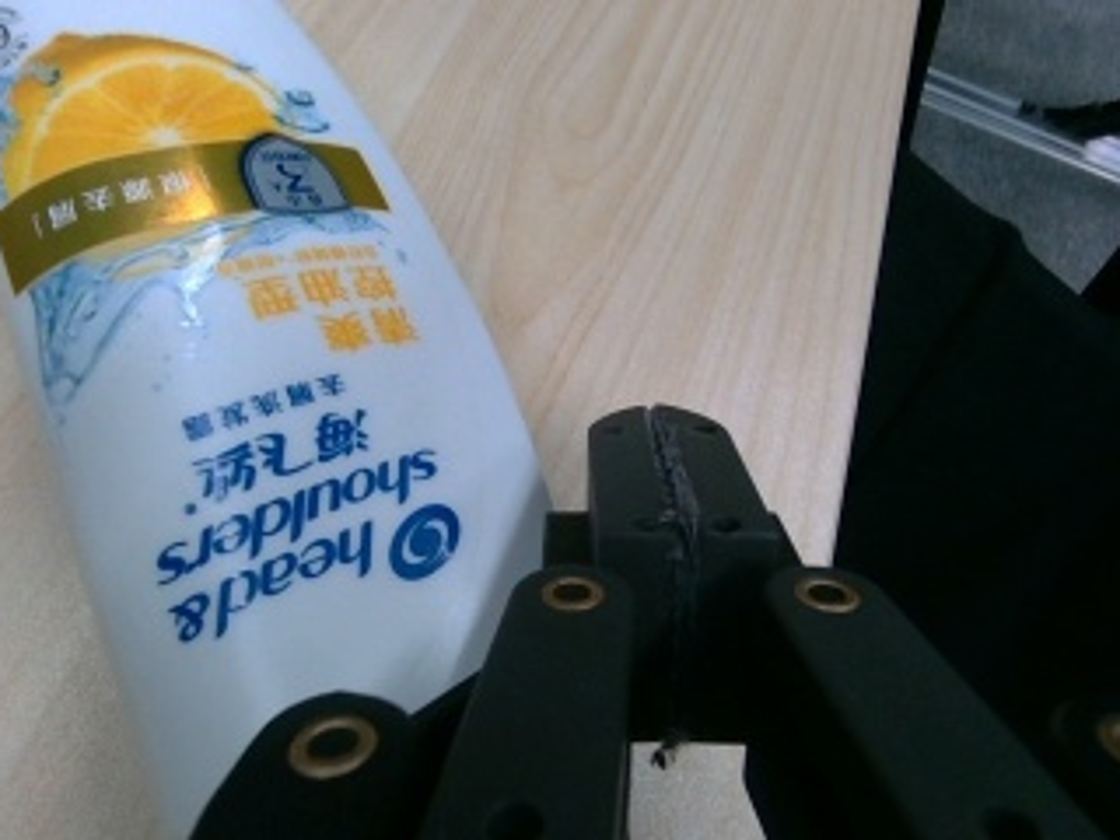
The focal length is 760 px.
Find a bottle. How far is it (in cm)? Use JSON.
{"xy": [302, 484], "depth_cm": 8.9}
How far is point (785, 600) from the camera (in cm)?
7.1
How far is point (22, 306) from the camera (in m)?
0.096
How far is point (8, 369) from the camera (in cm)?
12.3
